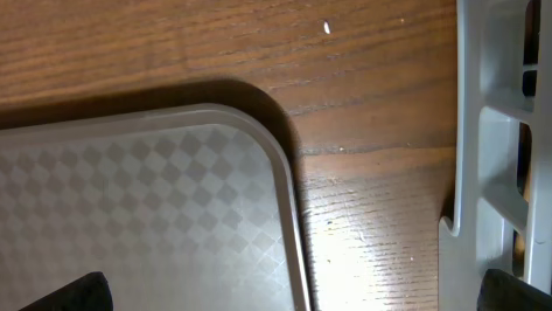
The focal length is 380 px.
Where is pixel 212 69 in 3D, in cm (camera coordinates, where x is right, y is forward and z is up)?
(-3.8, 23.0, 5.1)

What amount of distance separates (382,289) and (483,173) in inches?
4.94

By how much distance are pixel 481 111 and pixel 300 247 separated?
0.462 feet

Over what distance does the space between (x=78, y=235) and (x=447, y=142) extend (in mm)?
260

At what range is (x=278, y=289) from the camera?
26.2 centimetres

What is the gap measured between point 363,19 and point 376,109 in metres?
0.050

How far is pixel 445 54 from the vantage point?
0.673ft

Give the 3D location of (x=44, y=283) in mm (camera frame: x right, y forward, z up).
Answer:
(-181, 297, -100)

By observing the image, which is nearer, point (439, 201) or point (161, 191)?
point (439, 201)

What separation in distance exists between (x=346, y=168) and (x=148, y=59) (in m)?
0.139

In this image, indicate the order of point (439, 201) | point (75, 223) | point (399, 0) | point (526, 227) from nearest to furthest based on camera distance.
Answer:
1. point (526, 227)
2. point (399, 0)
3. point (439, 201)
4. point (75, 223)

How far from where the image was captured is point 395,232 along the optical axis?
23.9cm

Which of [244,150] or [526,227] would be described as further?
[244,150]

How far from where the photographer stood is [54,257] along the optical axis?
0.288 m

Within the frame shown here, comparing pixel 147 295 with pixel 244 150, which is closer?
pixel 244 150

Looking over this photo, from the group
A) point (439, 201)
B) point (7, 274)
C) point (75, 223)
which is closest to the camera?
point (439, 201)

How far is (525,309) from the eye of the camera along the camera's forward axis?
0.246ft

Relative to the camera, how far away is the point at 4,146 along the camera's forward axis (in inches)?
10.53

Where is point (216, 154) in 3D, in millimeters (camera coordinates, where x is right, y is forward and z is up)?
(-38, 242, 0)

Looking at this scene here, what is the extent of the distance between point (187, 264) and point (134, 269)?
0.138ft

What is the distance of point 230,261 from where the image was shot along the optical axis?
26.2 centimetres

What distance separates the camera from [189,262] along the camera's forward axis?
268mm

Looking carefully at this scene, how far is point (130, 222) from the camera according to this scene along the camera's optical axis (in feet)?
0.879
